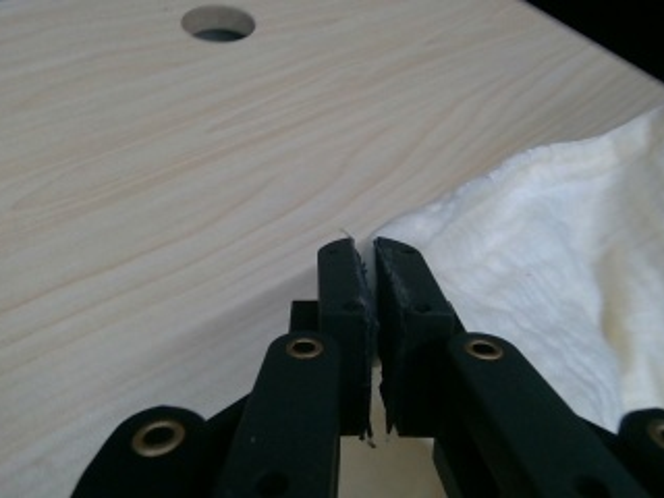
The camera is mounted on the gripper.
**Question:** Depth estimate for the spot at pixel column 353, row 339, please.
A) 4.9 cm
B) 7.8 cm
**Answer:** B)

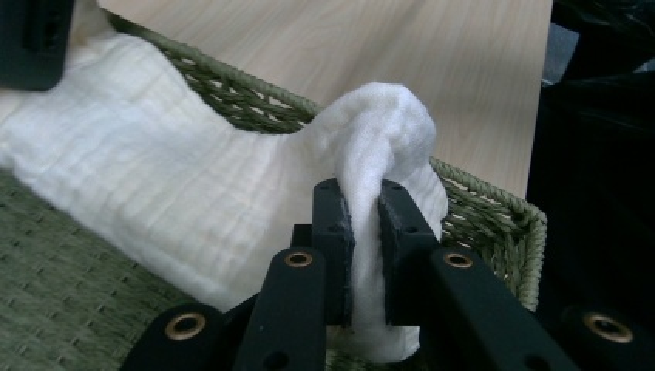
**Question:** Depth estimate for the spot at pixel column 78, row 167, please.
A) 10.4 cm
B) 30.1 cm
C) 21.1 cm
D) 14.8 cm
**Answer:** A)

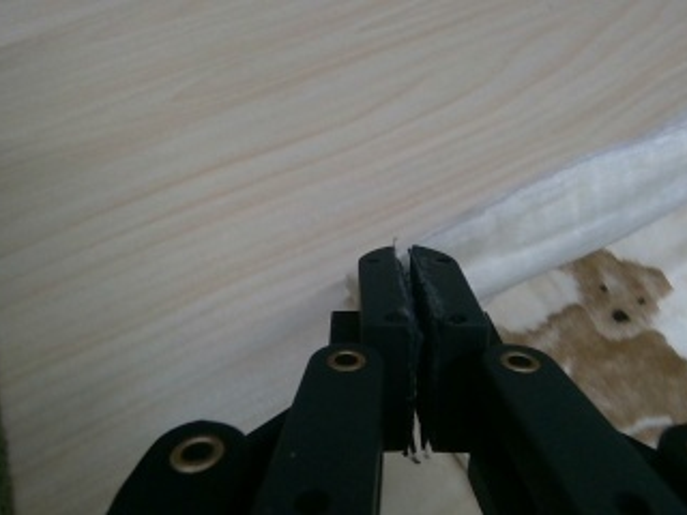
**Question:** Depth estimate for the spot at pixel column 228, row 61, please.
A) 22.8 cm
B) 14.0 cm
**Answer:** A)

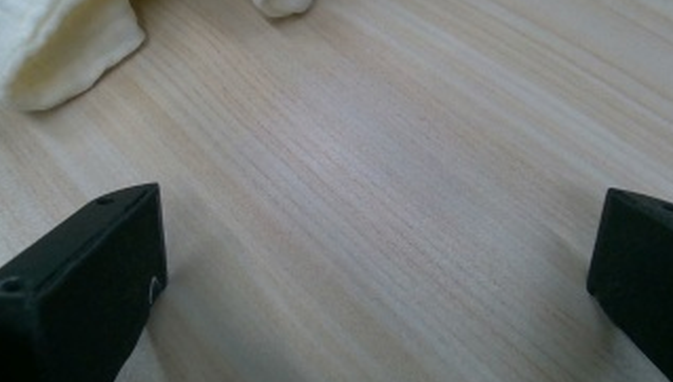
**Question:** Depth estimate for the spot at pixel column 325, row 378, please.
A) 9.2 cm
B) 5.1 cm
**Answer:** A)

